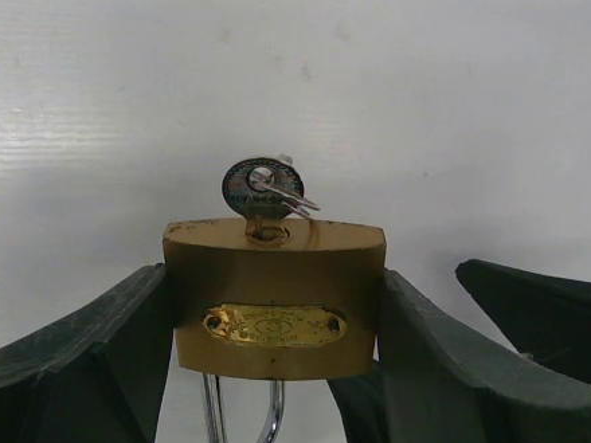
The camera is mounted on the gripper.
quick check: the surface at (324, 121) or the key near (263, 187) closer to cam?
key near (263, 187)
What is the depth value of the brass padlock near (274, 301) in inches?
5.3
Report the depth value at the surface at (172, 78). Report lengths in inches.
9.4
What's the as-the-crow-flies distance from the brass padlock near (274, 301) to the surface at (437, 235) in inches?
7.6
